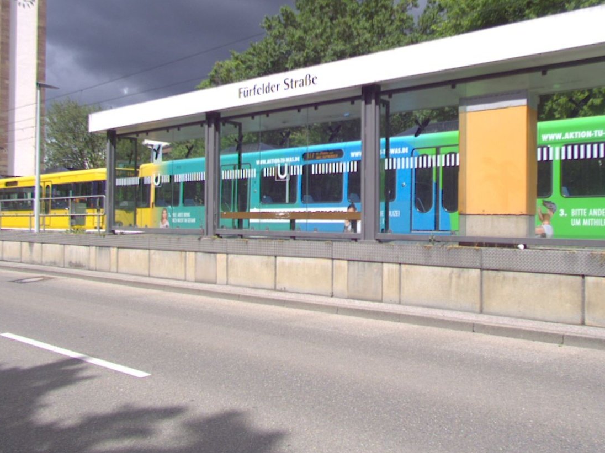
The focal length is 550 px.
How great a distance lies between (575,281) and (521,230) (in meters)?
0.89

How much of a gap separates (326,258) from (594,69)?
4.55 m

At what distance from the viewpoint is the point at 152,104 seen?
11.3 metres

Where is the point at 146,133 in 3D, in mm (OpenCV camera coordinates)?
(-3364, -1953, 11862)

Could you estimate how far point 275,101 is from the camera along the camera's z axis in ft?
30.9

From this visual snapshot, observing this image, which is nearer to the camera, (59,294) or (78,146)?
(59,294)

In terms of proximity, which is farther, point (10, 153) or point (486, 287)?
point (10, 153)

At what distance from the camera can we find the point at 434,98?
9.04 m

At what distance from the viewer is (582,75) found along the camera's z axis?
762 cm

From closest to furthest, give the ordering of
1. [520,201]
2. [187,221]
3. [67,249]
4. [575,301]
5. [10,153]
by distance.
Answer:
[575,301] → [520,201] → [67,249] → [187,221] → [10,153]

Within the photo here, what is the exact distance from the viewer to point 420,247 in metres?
7.52

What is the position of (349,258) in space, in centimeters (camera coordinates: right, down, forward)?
(71, 47, 831)

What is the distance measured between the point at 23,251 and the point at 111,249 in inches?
174

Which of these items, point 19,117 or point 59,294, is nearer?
point 59,294

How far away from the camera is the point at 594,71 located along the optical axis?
732 cm

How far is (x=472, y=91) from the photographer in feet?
27.8

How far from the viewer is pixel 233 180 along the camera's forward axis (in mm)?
10491

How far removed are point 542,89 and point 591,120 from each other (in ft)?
11.9

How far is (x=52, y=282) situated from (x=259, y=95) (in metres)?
6.11

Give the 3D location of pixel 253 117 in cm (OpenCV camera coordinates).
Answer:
(-88, -190, 979)

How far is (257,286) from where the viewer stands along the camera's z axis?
31.3 ft

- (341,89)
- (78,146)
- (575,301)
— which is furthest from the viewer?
(78,146)

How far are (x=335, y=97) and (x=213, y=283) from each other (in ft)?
13.1
